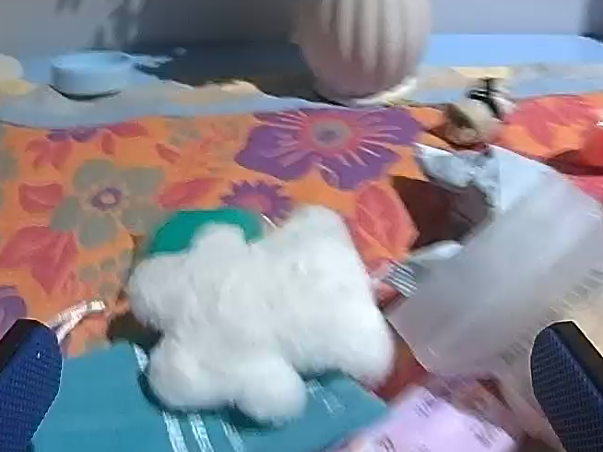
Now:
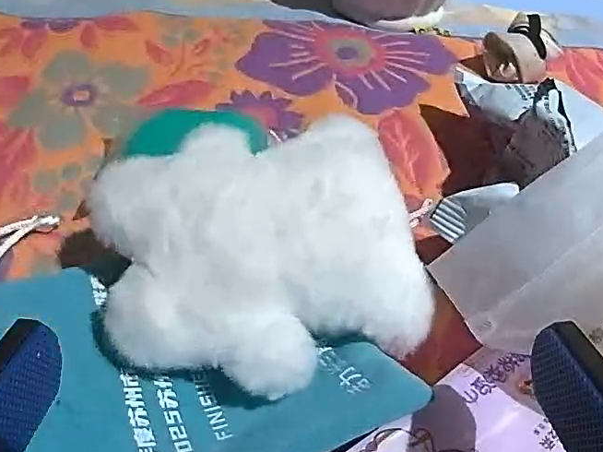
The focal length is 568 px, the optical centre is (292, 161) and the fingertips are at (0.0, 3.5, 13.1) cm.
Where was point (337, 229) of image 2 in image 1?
[311, 298]
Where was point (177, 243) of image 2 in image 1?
[196, 319]
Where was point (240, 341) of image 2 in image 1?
[247, 384]
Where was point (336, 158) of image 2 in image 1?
[310, 243]
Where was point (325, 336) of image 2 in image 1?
[312, 375]
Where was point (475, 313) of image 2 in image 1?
[421, 348]
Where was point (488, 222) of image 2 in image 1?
[431, 278]
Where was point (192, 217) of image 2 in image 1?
[205, 301]
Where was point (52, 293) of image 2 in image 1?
[105, 362]
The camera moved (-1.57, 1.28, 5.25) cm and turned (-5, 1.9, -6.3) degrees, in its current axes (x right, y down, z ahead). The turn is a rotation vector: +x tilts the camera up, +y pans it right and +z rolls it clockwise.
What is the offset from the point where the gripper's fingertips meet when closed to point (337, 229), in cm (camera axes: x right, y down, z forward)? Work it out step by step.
In image 1: (311, 298)
Lens distortion: small
With the camera's turn undone = (311, 298) rotated by (5, -1.9, 6.3) degrees = (280, 247)
Parallax in x = 280 - 337 = -57 px
Pixels from centre = 280 - 292 = -12 px
Depth = (focal length × move right - pixels from centre × move ahead) / parallax = (568 × (-1.57) - (-12) × 5.25) / (-57) = (-891.76 - (-63)) / (-57) = -828.76 / (-57) = 14.5 cm
Right of the camera = (x - centre x) × depth / focal length = (337 - 292) × 14.5 / 568 = 1.1 cm
Down from the camera = (y - centre y) × depth / focal length = (229 - 161) × 14.5 / 568 = 1.7 cm
From the fingertips = (right, down, depth) - fingertips = (1.1, 1.7, 14.5) - (0.0, 3.5, 13.1) = (1.1, -1.8, 1.4) cm
Would the fingertips close on that exact spot? no
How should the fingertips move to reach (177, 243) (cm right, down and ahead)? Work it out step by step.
In image 1: (196, 319)
Lens distortion: too large to triangulate
Depth ≈ 13.8 cm
Right of the camera = (x - centre x) × depth / focal length = (177 - 292) × 13.8 / 568 = -2.8 cm
Down from the camera = (y - centre y) × depth / focal length = (243 - 161) × 13.8 / 568 = 2.0 cm
From the fingertips = (right, down, depth) - fingertips = (-2.8, 2.0, 13.8) - (0.0, 3.5, 13.1) = (-2.8, -1.5, 0.7) cm
Would the fingertips close on that exact spot? maybe
